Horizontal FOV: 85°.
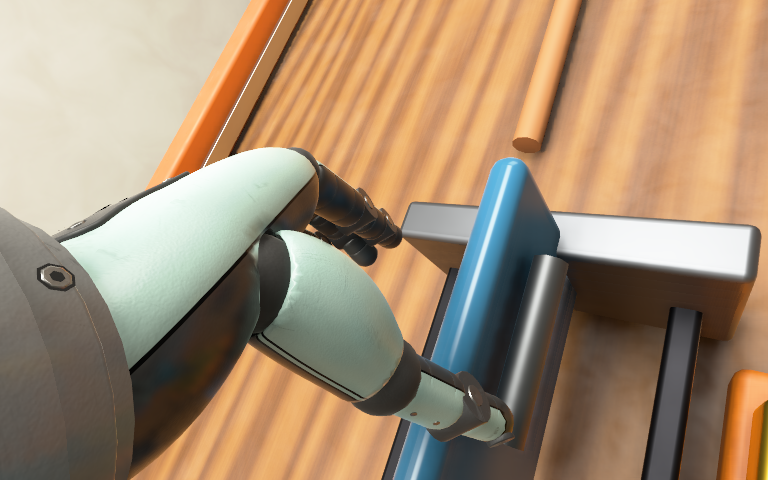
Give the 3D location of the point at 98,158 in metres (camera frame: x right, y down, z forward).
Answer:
(-1.649, -0.471, 2.407)

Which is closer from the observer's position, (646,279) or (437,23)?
(646,279)

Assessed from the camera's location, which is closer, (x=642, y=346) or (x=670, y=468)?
(x=670, y=468)

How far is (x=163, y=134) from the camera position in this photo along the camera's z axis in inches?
105.08

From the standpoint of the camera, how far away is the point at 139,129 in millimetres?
2557

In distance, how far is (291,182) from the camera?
0.363 ft

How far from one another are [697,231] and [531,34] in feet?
1.194

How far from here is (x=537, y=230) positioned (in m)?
0.207

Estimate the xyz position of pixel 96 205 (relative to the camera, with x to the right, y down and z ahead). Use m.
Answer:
(-1.674, -0.201, 2.426)

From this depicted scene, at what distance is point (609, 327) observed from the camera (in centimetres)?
31.4

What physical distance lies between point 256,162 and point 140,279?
5.3cm

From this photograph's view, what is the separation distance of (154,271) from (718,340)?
33.9 cm

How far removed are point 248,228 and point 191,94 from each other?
3124mm

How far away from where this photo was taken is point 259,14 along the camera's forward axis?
0.762m

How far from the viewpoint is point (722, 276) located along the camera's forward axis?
192 mm

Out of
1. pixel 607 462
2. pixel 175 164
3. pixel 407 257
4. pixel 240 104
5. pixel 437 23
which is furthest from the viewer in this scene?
pixel 240 104

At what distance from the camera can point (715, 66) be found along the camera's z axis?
13.91 inches

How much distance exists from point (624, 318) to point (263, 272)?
29.8 cm

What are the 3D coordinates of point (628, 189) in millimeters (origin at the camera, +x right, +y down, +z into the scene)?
(205, -42, 349)

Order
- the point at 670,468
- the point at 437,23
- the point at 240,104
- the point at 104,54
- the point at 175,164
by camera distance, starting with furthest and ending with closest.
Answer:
1. the point at 104,54
2. the point at 240,104
3. the point at 175,164
4. the point at 437,23
5. the point at 670,468

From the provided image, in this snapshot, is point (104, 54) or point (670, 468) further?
point (104, 54)

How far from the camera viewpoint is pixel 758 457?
0.191 m

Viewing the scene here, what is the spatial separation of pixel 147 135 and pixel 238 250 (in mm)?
2975
